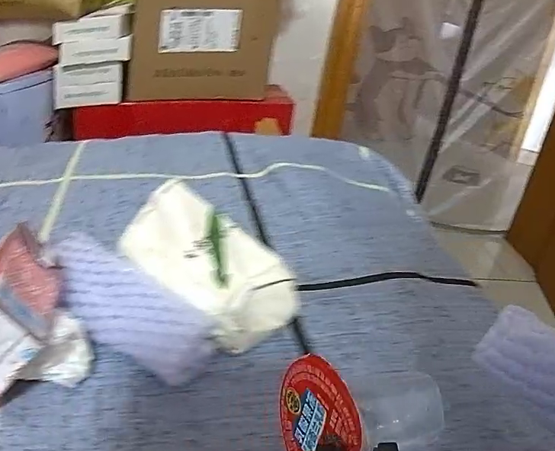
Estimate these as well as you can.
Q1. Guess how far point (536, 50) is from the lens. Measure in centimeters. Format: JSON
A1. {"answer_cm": 124.2}

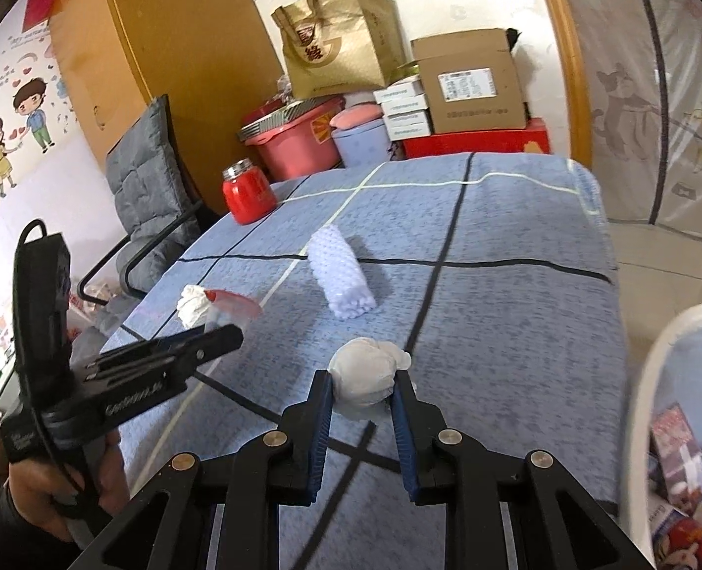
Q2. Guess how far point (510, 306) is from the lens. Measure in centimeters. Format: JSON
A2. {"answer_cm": 18.2}

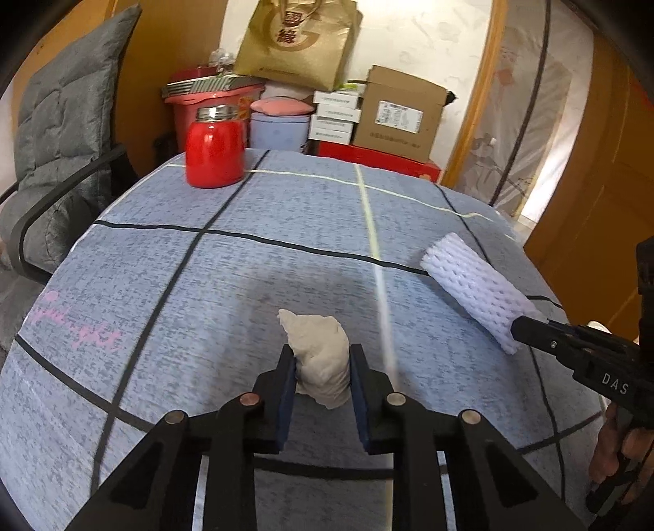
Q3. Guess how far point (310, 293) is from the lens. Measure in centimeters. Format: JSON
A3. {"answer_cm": 17.6}

